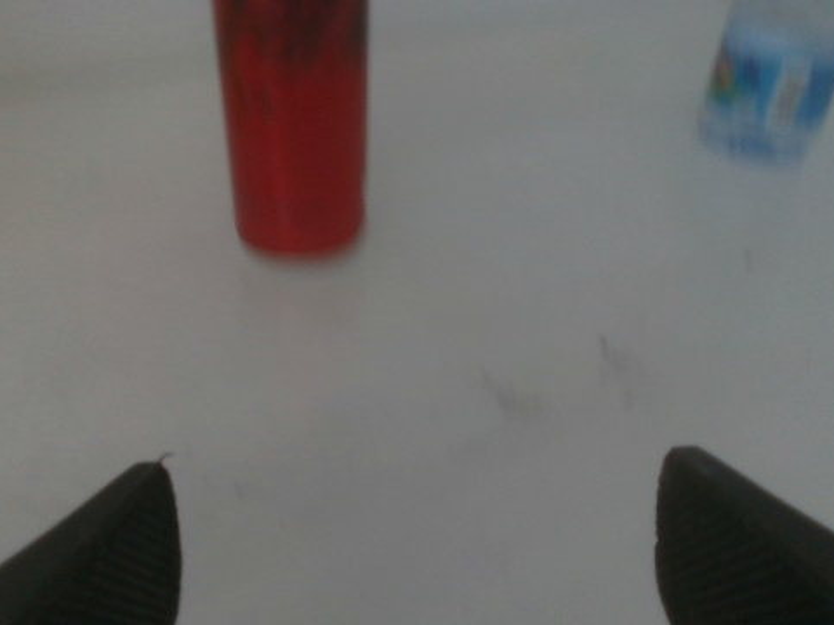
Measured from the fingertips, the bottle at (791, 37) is 0.372 meters away.
